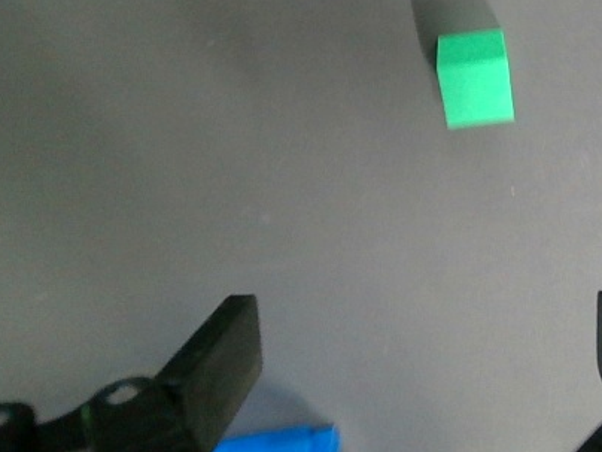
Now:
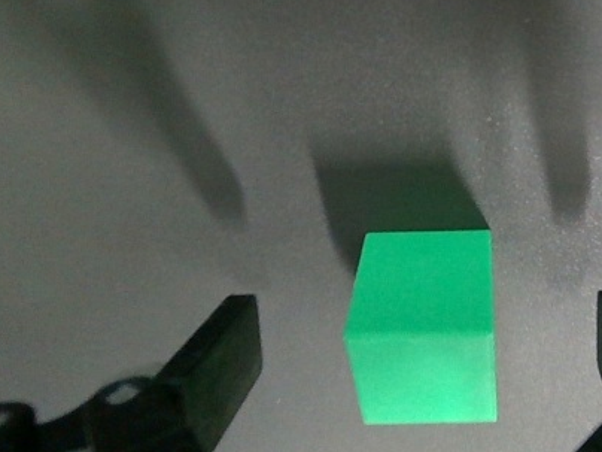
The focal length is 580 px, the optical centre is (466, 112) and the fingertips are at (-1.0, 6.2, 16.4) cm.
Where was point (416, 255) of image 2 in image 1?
[467, 54]
